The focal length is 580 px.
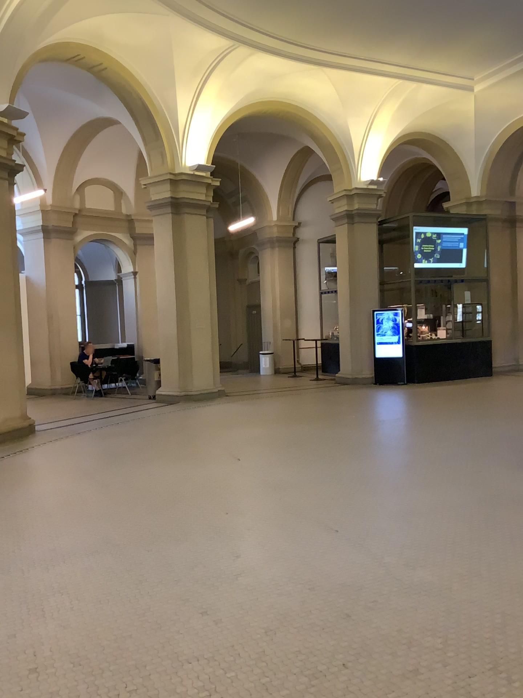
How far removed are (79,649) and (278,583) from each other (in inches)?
47.1

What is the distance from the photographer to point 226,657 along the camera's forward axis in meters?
2.81

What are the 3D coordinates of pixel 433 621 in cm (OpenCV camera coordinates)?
(90, 146, 302)

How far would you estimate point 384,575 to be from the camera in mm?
3586

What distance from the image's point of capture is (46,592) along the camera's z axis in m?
3.52

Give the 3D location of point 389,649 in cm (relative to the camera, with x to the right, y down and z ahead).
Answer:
(63, 149, 280)

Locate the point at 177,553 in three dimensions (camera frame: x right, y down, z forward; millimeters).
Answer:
(-578, 1472, 4023)

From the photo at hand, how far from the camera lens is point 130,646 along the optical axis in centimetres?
292

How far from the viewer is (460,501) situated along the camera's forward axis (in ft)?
16.0

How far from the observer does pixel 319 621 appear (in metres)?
3.08

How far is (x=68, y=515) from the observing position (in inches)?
192

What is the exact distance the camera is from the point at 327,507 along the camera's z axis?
4898 millimetres

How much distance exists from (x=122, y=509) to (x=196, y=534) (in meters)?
0.93

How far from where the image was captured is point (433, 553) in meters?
3.88
